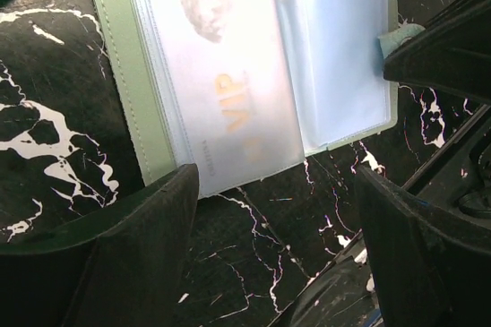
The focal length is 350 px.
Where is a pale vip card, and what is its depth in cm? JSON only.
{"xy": [218, 30], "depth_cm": 15.2}
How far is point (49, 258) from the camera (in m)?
0.05
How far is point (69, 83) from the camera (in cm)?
13.8
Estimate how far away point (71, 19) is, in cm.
13.3
